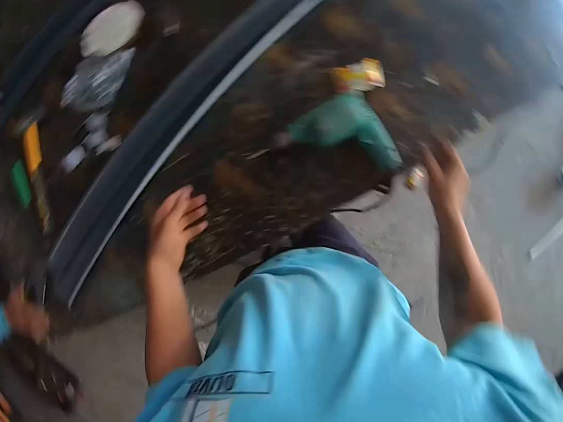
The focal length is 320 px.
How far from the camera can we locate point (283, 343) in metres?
0.280

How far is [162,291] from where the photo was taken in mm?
423

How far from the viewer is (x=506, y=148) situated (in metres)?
1.187

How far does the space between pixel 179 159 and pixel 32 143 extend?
38.6 cm

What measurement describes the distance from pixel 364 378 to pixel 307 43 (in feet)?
1.945

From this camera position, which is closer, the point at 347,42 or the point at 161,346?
the point at 161,346

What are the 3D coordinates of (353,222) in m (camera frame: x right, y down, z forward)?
(0.309, 0.051, 1.343)

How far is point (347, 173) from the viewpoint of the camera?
1.853 ft

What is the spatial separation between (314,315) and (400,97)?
1.499ft

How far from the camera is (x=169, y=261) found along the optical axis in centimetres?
45.4

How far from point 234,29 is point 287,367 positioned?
21.71 inches

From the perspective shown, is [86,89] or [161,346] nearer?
[161,346]

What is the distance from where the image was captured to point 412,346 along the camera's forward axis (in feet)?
0.823

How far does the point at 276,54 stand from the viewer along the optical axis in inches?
22.50

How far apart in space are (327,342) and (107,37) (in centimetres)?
72.4

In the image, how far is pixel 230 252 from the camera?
23.04 inches

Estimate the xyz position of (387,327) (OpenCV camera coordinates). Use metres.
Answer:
(0.100, 0.115, 0.280)

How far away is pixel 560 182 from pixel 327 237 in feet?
4.759

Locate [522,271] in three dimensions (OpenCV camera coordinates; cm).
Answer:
(128.5, 35.9, 132.0)

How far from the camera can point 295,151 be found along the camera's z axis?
561 mm
